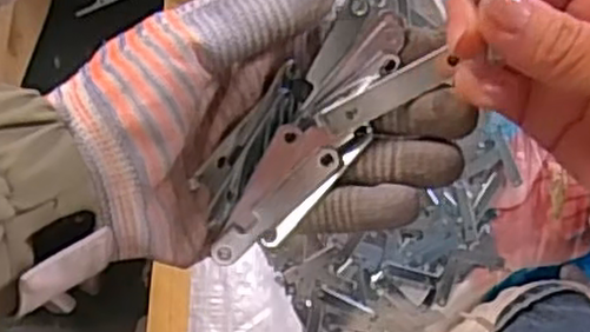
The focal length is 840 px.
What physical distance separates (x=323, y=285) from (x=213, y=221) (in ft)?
1.351

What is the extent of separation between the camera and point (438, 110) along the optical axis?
0.270 m

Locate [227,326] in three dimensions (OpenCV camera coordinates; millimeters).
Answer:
(-51, 123, 637)

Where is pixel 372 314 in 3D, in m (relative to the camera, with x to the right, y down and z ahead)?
(0.064, 0.123, 0.686)

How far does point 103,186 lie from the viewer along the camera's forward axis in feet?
0.830

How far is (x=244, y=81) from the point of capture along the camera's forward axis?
27.7 cm

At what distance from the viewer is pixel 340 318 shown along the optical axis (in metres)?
0.683

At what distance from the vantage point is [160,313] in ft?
2.016

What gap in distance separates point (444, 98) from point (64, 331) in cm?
47.9

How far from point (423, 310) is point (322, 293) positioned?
8.8cm

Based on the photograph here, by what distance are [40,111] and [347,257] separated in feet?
1.520

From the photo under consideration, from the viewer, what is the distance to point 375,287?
2.257 ft

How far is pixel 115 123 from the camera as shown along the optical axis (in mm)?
248

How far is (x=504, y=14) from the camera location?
22.2 cm

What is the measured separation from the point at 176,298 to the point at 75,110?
389 millimetres

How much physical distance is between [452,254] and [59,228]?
502 mm

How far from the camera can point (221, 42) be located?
25.6cm

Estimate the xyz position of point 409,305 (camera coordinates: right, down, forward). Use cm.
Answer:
(9.5, 11.6, 69.3)
